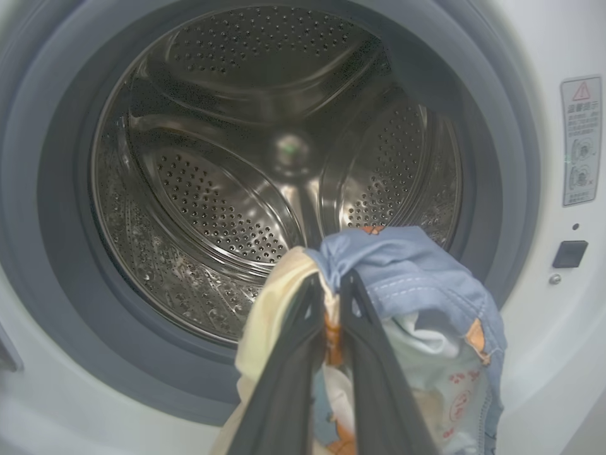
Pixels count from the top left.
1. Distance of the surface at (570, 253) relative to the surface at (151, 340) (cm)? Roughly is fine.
33 cm
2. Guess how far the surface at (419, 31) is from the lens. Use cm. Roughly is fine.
14 cm
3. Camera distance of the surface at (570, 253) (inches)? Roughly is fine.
8 in
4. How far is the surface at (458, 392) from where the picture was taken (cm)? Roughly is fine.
13 cm
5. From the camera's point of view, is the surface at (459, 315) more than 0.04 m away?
Yes
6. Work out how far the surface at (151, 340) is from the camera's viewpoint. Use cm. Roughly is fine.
26 cm
